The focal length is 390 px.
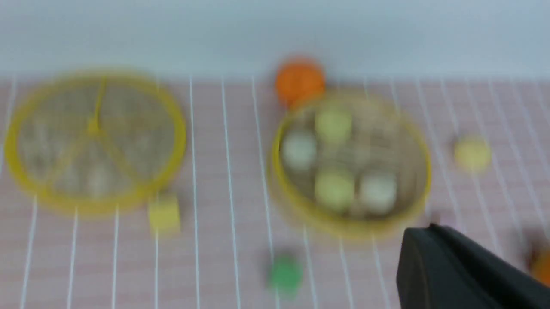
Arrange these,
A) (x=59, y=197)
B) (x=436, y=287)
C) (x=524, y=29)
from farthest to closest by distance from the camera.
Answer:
1. (x=524, y=29)
2. (x=59, y=197)
3. (x=436, y=287)

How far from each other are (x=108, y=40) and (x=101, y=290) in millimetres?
324

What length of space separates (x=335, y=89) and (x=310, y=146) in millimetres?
147

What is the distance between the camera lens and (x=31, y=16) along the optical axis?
48.5 centimetres

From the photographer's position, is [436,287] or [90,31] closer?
[436,287]

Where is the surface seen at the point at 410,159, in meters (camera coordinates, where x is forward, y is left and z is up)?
(0.528, -0.181, -0.001)

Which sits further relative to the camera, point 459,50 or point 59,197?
point 459,50

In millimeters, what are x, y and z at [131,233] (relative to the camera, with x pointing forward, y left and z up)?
(483, 181, -92)

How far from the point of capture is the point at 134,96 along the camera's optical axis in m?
0.537

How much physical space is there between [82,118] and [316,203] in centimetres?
32.4

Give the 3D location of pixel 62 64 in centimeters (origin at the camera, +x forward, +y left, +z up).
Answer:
(55.7, 30.7, 13.6)

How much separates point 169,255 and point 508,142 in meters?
0.556

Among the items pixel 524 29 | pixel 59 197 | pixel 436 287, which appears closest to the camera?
pixel 436 287

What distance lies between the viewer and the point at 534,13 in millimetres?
556

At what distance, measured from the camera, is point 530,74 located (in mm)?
693

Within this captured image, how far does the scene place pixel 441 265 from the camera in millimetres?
95

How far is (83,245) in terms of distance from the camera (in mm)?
468

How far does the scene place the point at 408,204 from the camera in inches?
19.46

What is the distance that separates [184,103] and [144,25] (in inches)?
4.62

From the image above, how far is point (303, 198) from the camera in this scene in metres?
0.487

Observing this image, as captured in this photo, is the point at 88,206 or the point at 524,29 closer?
the point at 88,206

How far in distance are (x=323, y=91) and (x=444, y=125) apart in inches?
8.27

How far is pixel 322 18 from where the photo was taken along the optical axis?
20.73 inches
